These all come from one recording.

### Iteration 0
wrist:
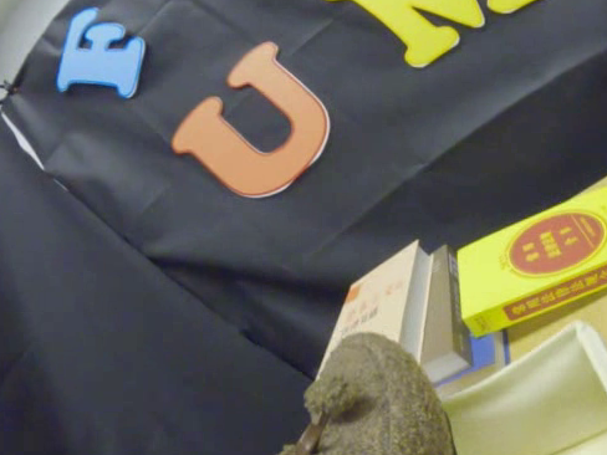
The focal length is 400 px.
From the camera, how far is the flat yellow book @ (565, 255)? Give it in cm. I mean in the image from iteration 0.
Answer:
Roughly 41.5cm.
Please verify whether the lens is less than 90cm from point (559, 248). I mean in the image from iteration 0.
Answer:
Yes.

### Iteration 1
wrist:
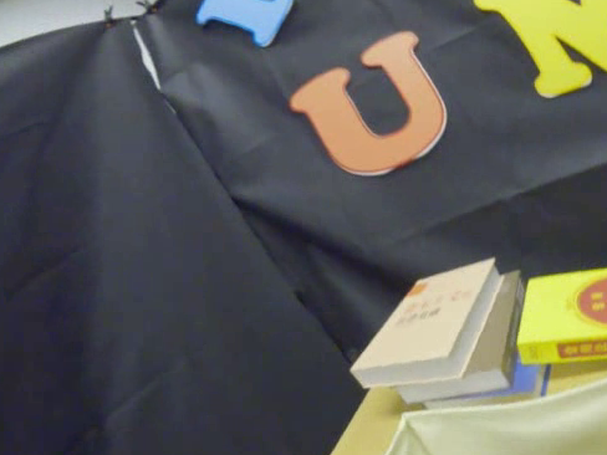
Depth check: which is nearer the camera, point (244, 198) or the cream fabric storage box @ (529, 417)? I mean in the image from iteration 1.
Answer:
The cream fabric storage box @ (529, 417).
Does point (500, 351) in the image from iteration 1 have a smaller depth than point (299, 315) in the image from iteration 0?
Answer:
Yes.
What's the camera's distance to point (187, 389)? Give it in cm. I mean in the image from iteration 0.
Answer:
Roughly 82.0cm.
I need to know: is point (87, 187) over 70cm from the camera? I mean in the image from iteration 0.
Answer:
Yes.
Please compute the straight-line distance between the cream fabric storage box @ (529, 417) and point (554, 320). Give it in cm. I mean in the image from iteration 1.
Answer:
Roughly 26.3cm.
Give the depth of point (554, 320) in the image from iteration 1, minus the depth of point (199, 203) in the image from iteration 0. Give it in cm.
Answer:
-51.0cm.
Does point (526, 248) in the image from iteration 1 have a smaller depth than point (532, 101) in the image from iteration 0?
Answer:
No.
